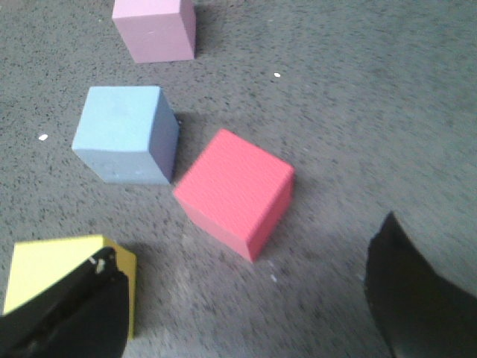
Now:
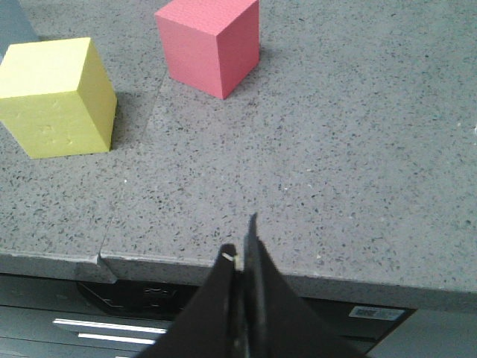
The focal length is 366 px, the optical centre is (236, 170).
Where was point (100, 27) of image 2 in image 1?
hidden
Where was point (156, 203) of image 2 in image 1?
out of view
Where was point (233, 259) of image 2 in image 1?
on the gripper
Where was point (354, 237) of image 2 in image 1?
out of view
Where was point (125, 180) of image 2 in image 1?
out of view
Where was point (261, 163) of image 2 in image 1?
out of view
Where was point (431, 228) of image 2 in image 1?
out of view
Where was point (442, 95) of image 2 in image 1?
out of view
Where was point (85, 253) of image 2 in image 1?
out of view
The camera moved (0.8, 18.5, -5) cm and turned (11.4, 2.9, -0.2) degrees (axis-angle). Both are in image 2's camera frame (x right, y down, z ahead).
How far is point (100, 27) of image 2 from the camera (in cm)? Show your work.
Match in image 1: hidden, so can't triangulate
Estimated depth ~ 39.1 cm
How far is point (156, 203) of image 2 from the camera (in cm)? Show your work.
Match in image 1: out of view, so can't triangulate
Estimated depth ~ 25.5 cm
